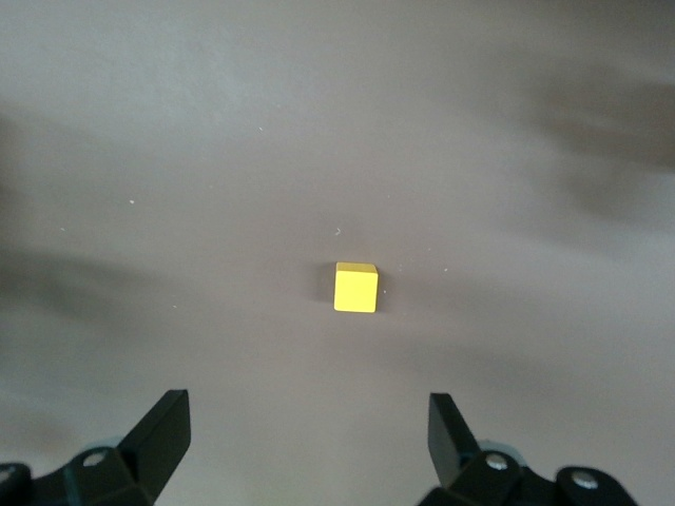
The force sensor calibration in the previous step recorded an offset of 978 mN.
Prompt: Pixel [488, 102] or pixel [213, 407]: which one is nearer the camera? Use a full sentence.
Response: Comparing pixel [488, 102] and pixel [213, 407], the smaller distance from the camera belongs to pixel [488, 102].

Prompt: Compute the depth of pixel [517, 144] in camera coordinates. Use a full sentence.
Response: The distance between the camera and pixel [517, 144] comes out to 0.490 metres.

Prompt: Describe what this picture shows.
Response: A small yellow block sits alone on a plain grey surface, with the two black fingers of a gripper visible at the bottom corners.

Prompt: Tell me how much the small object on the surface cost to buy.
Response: I can't tell its price from the photo.

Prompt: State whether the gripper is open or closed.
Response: The gripper is open, with its two fingers spread wide apart.

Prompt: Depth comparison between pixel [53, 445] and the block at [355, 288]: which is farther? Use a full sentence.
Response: Of the two, pixel [53, 445] and the block at [355, 288], the farther is pixel [53, 445].

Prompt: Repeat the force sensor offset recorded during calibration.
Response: The recorded offset was 978 mN.

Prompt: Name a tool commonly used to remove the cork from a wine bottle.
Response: A corkscrew.

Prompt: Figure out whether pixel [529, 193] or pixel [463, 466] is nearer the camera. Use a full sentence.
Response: Between pixel [463, 466] and pixel [529, 193], the one more in the foreground is pixel [463, 466].

